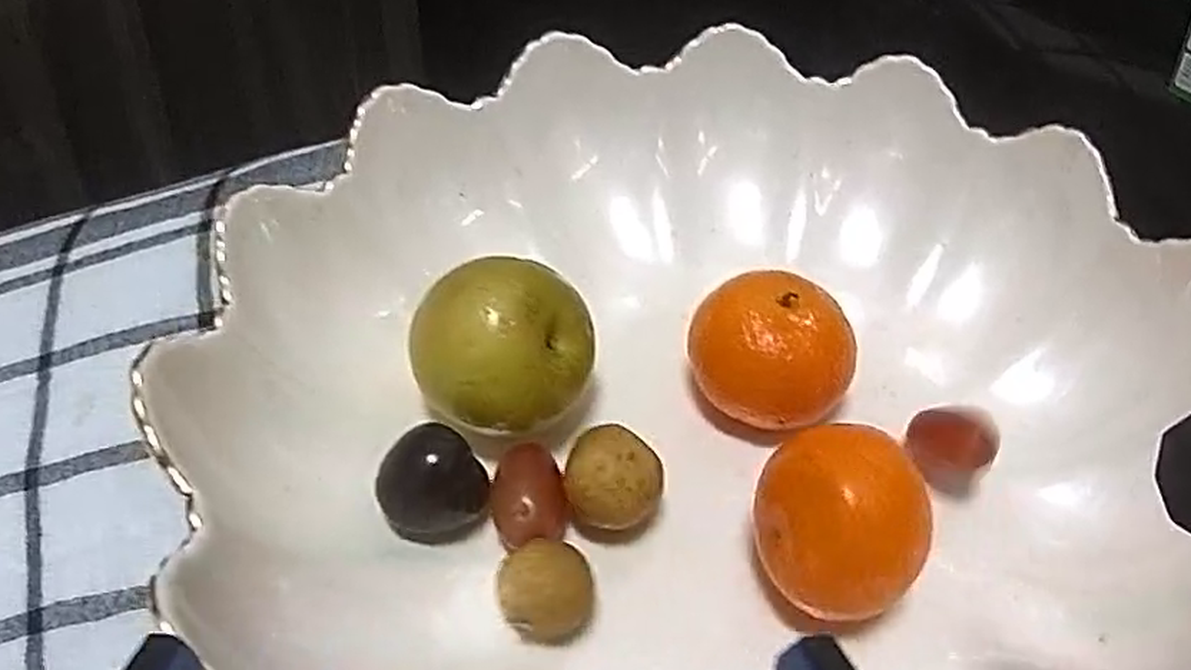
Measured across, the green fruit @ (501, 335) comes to 4.8 centimetres.
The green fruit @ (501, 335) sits 21.5 centimetres from the camera.
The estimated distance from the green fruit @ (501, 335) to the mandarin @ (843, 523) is 9.3 centimetres.
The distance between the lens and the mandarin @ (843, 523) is 17.8 centimetres.
